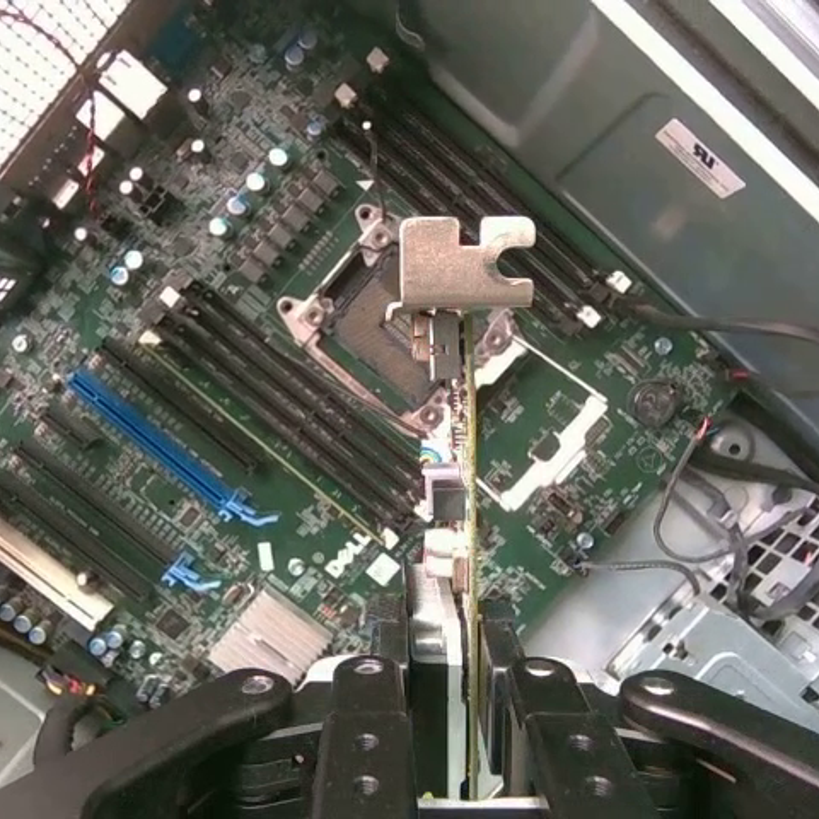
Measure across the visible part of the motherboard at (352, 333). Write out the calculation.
Actual span: about 30.7 cm
Edges: (94, 659), (499, 148)
Apparent span = sqrt((499 - 94)^2 + (659 - 148)^2) = 652 px
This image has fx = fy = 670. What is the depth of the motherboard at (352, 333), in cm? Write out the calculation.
Distance from the camera = focal length * actual span / apparent span = 670 * 30.7 / 652 = 31.5 cm
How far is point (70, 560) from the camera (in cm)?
31.7
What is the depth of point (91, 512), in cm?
31.6
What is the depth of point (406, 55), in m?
0.30
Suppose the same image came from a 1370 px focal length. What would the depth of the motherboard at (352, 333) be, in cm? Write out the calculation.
Distance from the camera = focal length * actual span / apparent span = 1370 * 30.7 / 652 = 64.5 cm
